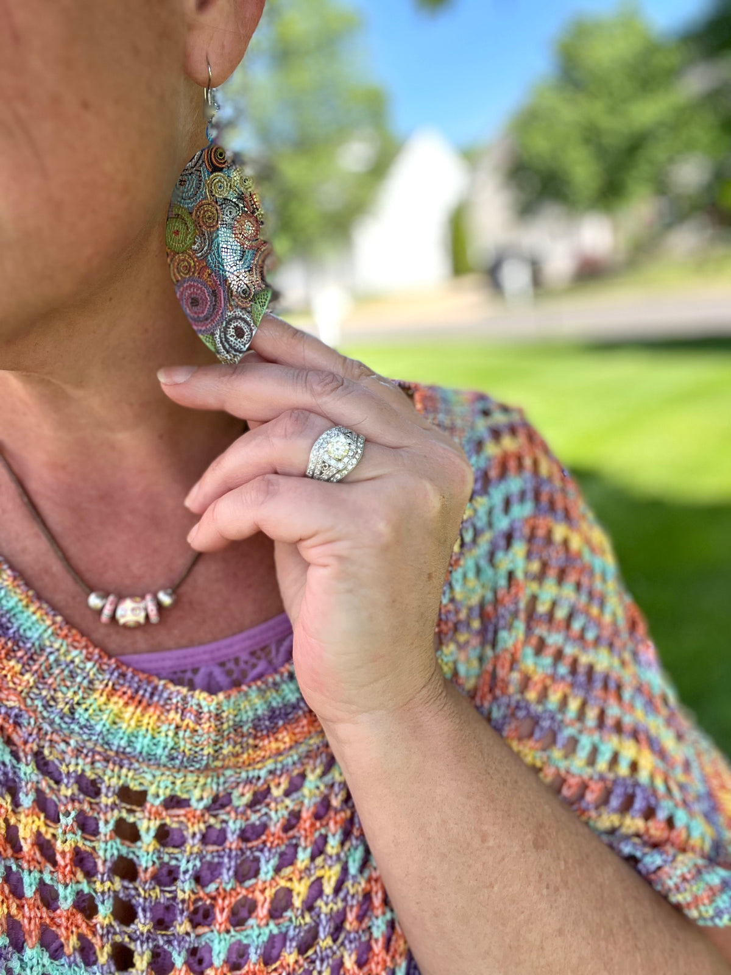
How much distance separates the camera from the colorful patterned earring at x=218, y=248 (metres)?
About 0.369 metres
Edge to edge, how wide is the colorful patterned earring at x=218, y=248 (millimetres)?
About 28 millimetres
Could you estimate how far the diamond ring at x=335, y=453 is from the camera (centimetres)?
About 36.0 centimetres
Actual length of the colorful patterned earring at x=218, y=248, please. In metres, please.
About 0.084 metres
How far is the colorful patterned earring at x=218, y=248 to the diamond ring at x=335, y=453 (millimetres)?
About 67 millimetres
